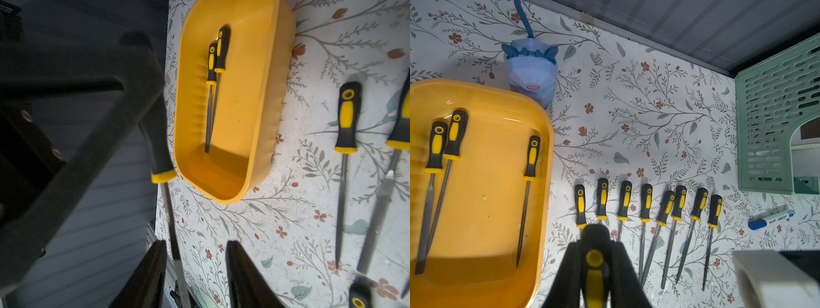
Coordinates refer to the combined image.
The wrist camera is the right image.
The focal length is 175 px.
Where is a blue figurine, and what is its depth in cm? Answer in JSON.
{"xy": [530, 72], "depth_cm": 18.4}
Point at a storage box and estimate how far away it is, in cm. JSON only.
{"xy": [485, 202], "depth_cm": 24.0}
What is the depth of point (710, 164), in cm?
36.9
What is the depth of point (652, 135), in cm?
33.2
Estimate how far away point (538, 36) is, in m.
0.283
